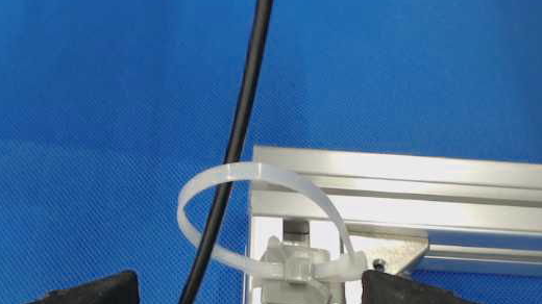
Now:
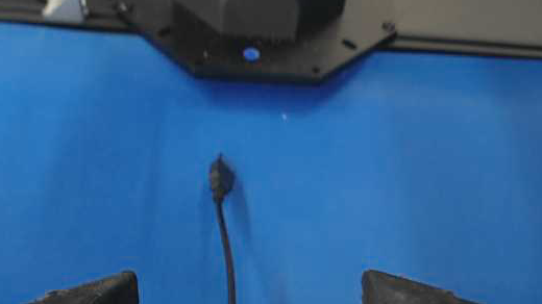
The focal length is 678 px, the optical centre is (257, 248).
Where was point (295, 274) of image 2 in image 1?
[353, 98]
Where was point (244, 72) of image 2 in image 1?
out of view
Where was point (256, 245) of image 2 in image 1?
[301, 61]
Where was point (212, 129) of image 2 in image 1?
out of view
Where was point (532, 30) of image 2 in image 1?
out of view
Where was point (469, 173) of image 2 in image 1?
out of view
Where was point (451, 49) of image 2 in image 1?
out of view
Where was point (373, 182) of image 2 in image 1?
out of view
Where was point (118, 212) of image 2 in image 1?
[116, 15]
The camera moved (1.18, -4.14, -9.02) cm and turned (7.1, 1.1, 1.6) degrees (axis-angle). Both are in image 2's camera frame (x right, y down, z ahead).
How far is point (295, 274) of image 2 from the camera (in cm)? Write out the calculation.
Match in image 1: (353, 98)
Lens distortion: small
With the camera's turn undone = (353, 98) rotated by (-7.1, -1.1, -1.6) degrees = (335, 182)
Shift in y = 182 - 274 = -92 px
Pixels from centre = 182 - 248 = -66 px
Depth = (focal length * move down - pixels from centre * move ahead) / shift = (678 * (-4.14) - (-66) * (-9.02)) / (-92) = (-2806.92 - 595.32) / (-92) = -3402.24 / (-92) = 37.0 cm
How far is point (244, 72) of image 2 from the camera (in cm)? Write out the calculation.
Match in image 1: out of view, so can't triangulate
Estimated depth ~ 45.4 cm
